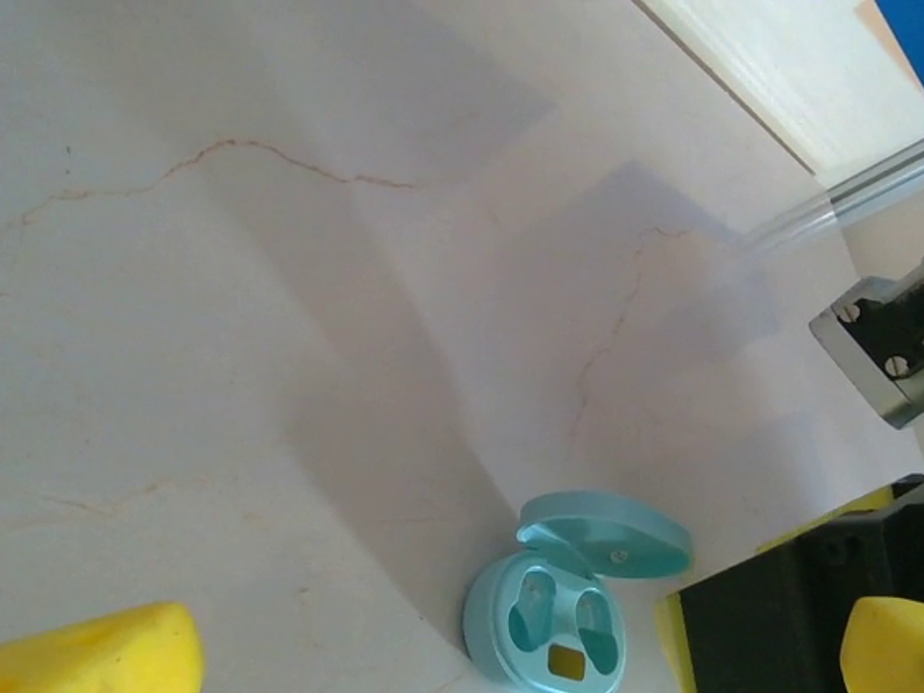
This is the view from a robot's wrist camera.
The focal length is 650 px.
Along the approach axis only, how far from the fingertips to the blue charging case at pixel (544, 619), in cm?
7.1 cm
Give me the side offset to the blue charging case at pixel (544, 619), measured from the fingertips. In cm, please.
0.8 cm right
